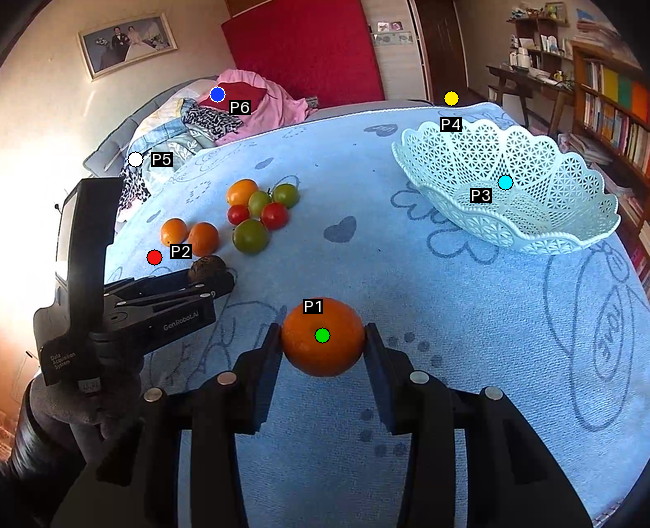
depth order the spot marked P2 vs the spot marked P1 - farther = spot marked P2
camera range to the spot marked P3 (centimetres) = 22
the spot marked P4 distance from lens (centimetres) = 305
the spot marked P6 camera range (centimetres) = 149
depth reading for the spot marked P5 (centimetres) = 97
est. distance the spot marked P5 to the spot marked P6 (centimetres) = 92
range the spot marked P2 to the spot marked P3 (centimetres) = 45
